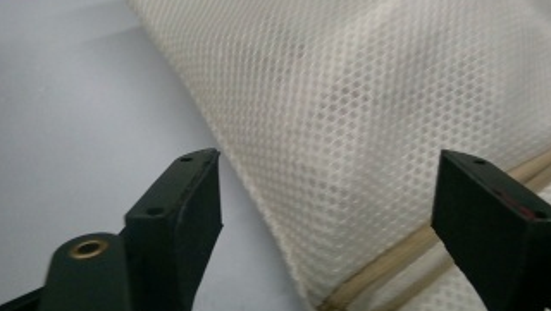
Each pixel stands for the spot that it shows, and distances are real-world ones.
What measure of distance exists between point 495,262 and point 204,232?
62mm

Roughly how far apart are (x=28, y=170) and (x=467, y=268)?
0.21 meters

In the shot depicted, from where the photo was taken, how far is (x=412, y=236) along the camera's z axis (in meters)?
0.15

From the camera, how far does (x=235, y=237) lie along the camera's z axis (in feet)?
0.53

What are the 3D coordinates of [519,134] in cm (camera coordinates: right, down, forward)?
(12.1, -1.0, 18.0)

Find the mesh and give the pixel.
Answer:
[376, 81]

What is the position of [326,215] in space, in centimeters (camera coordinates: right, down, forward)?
(2.1, 2.5, 15.5)

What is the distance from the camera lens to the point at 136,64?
0.26 m

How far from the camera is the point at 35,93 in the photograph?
0.790 feet

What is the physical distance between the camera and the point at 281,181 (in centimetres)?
16.6

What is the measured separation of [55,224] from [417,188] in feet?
0.54

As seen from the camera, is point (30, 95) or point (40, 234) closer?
point (40, 234)

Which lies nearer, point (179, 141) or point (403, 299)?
point (403, 299)

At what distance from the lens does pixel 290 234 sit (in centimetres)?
15.5

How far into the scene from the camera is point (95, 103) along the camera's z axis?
0.758 ft

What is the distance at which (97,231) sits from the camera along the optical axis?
0.558 ft

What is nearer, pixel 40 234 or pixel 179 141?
pixel 40 234

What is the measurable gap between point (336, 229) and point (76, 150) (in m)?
0.15
